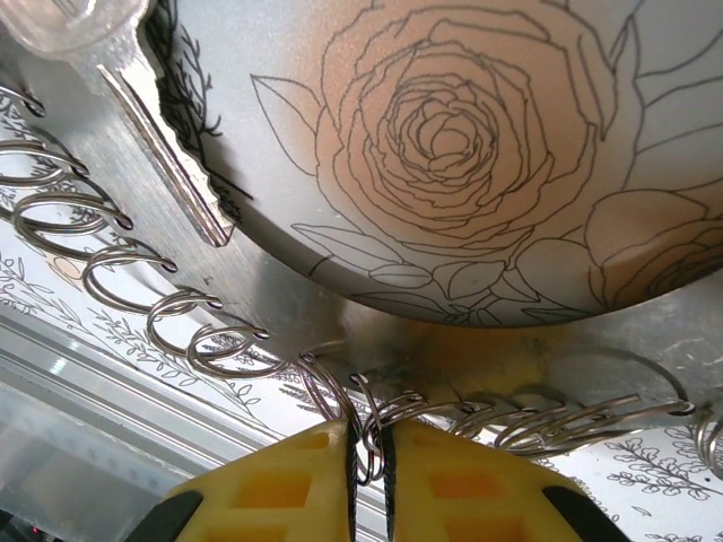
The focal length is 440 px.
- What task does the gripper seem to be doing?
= It seems to be grasping small wire rings attached to the edge of a flat metal hoop.
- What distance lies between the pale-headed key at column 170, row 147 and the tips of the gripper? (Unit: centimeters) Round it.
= 7
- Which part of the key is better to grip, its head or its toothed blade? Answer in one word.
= Head
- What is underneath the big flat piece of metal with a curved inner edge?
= A flower-patterned surface
